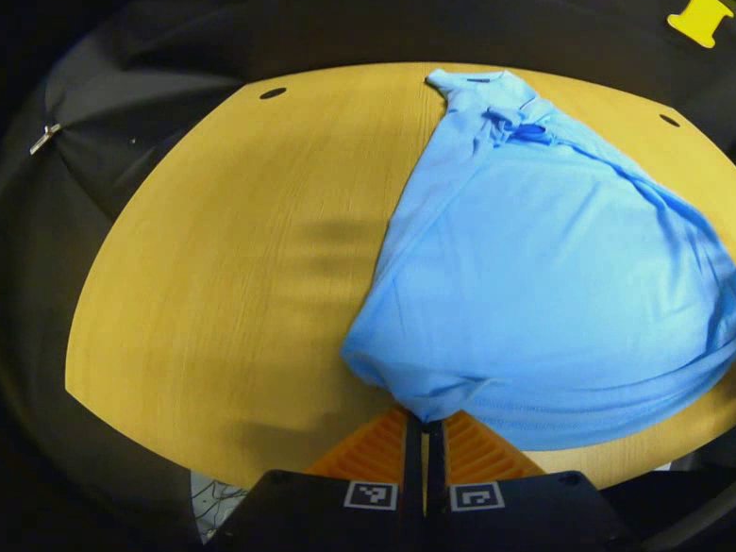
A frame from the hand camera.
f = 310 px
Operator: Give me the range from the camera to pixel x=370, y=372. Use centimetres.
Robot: 17.0cm
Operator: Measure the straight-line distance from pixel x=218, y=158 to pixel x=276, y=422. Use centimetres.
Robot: 37.3cm
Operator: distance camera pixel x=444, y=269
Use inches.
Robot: 7.9in
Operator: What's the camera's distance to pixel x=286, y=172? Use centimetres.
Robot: 30.1cm
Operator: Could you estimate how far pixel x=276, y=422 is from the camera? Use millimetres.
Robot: 168mm
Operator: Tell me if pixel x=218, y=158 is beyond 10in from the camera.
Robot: yep
